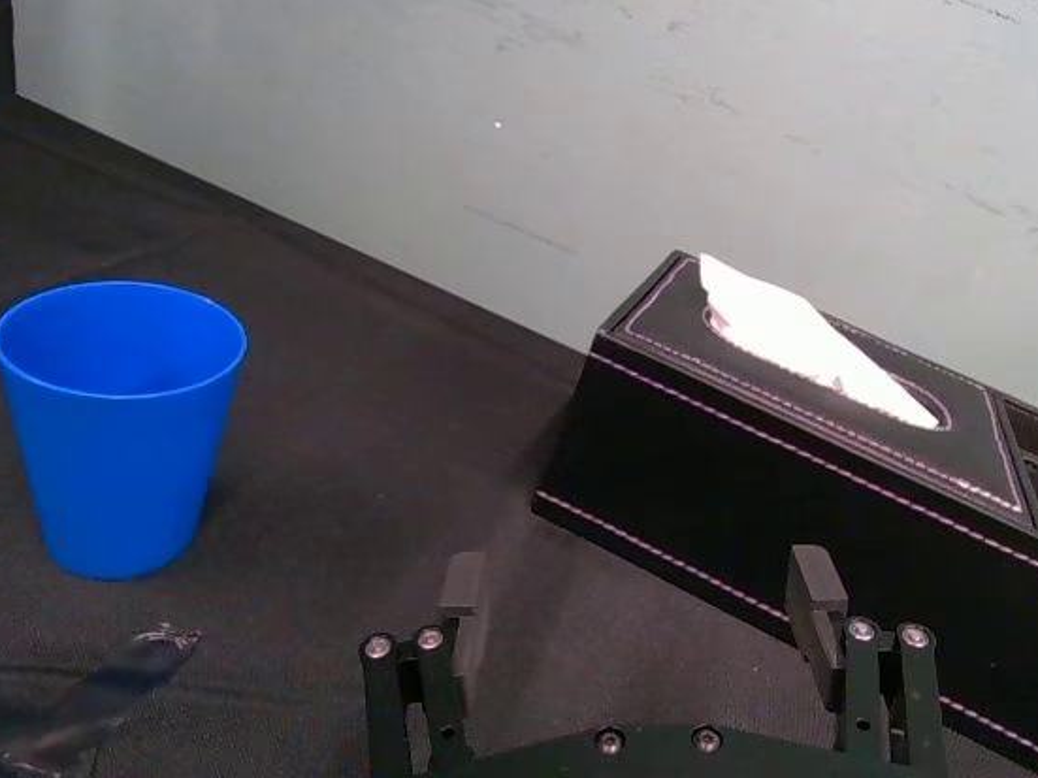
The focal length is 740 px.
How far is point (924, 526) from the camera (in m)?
0.27
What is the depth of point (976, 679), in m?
0.28
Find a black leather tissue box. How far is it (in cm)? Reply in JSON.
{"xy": [1005, 528], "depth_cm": 25.6}
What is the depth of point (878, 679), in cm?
14.4
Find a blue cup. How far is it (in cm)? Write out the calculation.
Location: (117, 372)
Edges: (103, 282), (176, 556)
Span in pixels = sqrt((176 - 103)^2 + (556 - 282)^2) = 284 px
Real span ≈ 9.4 cm
Distance = focal length * real span / span in pixels = 740 * 9.4 / 284 = 24.5 cm
